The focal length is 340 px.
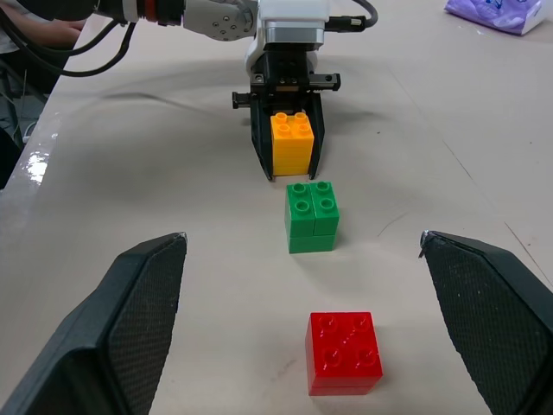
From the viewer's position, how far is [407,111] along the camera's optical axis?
1.131 feet

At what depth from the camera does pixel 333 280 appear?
218 mm

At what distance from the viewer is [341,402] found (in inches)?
6.71

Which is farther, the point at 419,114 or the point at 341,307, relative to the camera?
the point at 419,114

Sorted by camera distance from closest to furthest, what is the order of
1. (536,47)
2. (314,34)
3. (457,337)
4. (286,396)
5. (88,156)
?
(457,337)
(286,396)
(314,34)
(88,156)
(536,47)

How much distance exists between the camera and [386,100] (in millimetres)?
356

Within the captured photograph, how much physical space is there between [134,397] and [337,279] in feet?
0.550

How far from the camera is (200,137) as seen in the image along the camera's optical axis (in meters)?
0.313

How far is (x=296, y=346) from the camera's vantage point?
190mm

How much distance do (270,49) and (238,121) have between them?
0.083 metres

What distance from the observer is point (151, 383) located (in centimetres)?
7.2

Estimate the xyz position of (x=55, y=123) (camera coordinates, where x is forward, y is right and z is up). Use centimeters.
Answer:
(32.8, -21.0, 8.0)

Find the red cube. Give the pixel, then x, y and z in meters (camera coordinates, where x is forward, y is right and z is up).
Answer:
[345,350], at (0.152, 0.032, -0.064)

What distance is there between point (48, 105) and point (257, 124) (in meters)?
0.232

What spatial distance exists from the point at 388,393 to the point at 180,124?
0.273 metres

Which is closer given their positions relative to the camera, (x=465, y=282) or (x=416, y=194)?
(x=465, y=282)

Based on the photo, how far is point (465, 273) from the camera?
81 millimetres

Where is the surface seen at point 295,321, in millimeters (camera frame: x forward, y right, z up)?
(199, 13, -67)
